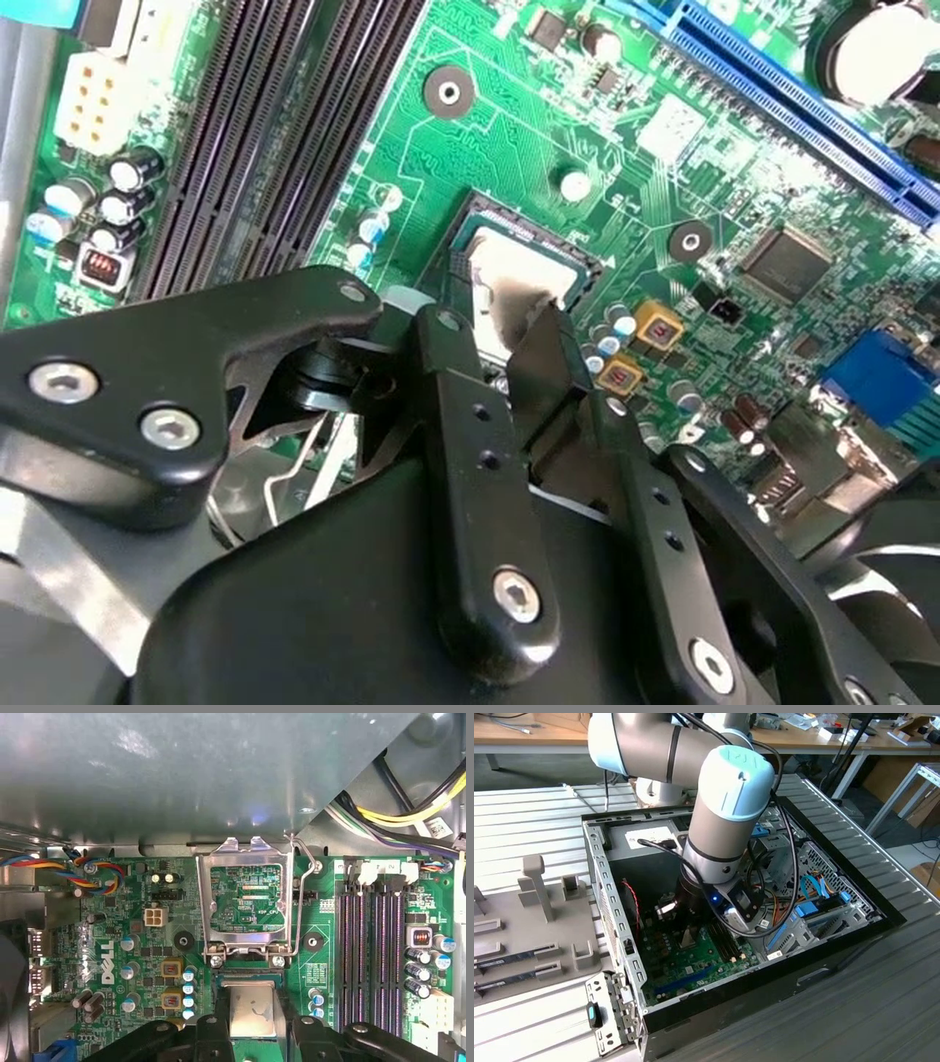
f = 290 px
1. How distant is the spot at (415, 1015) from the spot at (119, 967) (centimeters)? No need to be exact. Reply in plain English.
Roughly 17 cm in a straight line.
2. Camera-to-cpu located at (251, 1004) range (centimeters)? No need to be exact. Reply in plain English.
Maybe 16 cm.
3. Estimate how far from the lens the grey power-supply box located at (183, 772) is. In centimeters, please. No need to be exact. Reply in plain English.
The grey power-supply box located at (183, 772) sits about 6 cm away.
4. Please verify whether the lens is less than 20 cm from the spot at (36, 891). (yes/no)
yes
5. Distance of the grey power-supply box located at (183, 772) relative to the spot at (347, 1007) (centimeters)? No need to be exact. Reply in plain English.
~15 cm
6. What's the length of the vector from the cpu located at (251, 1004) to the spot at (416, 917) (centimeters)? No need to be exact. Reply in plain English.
11 cm
